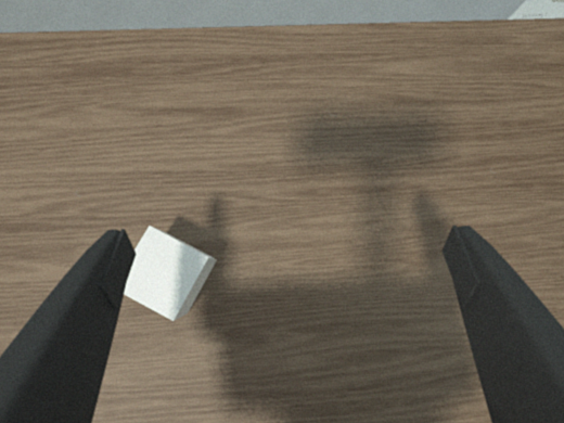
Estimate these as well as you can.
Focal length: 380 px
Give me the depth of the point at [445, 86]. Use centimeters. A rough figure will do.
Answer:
Roughly 24cm.
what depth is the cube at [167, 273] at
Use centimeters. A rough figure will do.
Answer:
Roughly 18cm.
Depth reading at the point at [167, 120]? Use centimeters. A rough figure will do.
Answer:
Roughly 22cm.
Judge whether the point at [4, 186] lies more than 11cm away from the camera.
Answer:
Yes.
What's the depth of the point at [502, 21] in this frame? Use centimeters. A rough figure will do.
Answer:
Roughly 25cm.
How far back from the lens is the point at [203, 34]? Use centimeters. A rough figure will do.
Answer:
Roughly 23cm.
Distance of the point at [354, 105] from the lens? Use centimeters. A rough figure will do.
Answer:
Roughly 23cm.
